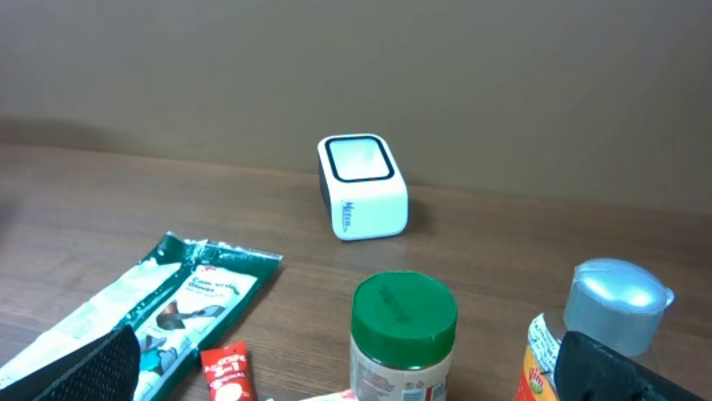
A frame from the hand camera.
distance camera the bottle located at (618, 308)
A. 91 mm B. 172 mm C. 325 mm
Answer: B
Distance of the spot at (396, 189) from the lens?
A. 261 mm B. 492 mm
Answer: B
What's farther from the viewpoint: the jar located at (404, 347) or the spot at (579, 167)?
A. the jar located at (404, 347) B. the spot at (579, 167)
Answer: B
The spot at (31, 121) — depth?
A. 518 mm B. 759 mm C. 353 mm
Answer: B
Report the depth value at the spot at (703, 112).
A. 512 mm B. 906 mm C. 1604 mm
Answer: A
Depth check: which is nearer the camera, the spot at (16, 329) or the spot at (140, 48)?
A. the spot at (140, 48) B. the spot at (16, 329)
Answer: B
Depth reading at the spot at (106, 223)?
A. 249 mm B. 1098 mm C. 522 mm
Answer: C
